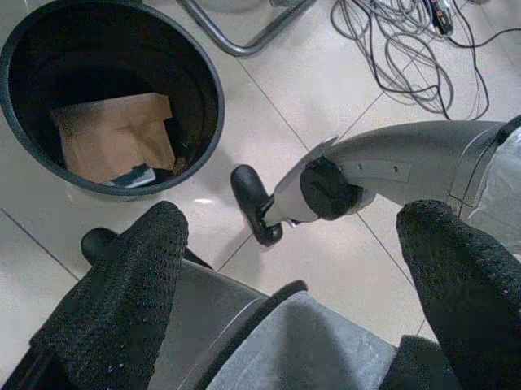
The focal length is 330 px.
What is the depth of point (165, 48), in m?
0.492
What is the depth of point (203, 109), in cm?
50.2
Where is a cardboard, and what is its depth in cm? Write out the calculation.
Location: (111, 136)
Endpoints: (62, 148), (165, 130)
Apparent size = √((165 − 62)² + (148 − 130)²) = 105 px
Real size ≈ 17.3 cm
Depth = focal length × real size / apparent size = 330 × 17.3 / 105 = 54.4 cm
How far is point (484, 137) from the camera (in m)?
0.245
